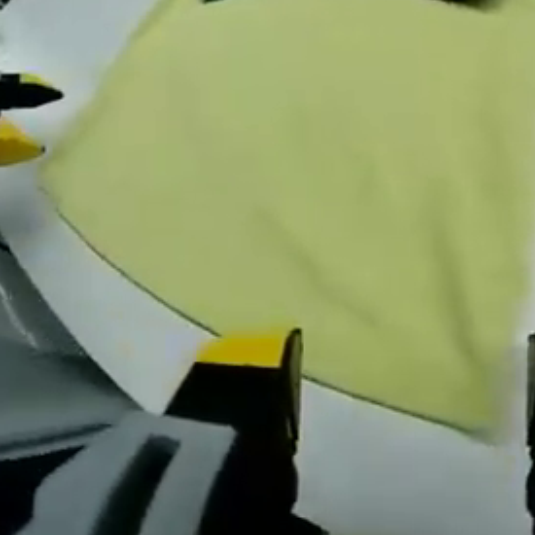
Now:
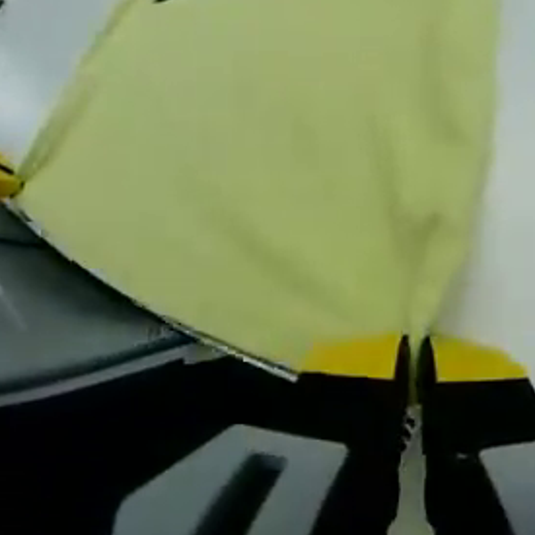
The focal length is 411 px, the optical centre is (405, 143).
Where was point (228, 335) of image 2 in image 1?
hidden
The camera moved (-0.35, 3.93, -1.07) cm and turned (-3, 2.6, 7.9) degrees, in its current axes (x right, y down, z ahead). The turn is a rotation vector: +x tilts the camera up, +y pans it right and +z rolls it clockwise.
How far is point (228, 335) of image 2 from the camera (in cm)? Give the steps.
Same point in image 1: hidden, so can't triangulate
Depth ≈ 13.4 cm
